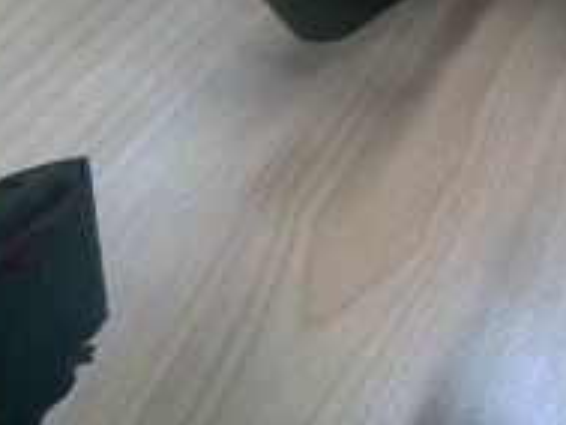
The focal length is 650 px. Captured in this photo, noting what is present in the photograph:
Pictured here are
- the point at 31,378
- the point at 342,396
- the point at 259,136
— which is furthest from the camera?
the point at 259,136

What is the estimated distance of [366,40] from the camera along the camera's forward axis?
0.577ft

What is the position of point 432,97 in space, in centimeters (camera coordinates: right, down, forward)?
(4.0, -3.1, 16.8)

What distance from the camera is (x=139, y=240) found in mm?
137

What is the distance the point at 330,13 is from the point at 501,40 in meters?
0.08

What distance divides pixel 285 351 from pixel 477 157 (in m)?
0.07

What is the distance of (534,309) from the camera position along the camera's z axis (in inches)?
5.45

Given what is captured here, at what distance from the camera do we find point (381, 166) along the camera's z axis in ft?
0.51

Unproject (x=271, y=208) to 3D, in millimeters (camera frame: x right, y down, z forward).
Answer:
(-2, -1, 145)

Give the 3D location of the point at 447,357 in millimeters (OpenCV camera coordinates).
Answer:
(34, 29, 131)

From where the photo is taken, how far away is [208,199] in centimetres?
14.4

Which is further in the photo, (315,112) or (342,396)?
(315,112)

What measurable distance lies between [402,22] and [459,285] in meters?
0.08

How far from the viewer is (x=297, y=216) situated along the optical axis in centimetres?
14.4

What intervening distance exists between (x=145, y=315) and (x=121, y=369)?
0.01 meters

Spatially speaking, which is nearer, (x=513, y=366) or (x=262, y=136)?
(x=513, y=366)

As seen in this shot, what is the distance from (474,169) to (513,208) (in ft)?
0.04

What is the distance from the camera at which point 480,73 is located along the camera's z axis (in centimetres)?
17.5

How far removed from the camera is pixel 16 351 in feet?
0.23

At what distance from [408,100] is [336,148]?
2.7 cm

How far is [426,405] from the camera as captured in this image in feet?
0.41

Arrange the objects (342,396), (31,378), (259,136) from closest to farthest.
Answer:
1. (31,378)
2. (342,396)
3. (259,136)

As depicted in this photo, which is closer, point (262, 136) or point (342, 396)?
point (342, 396)
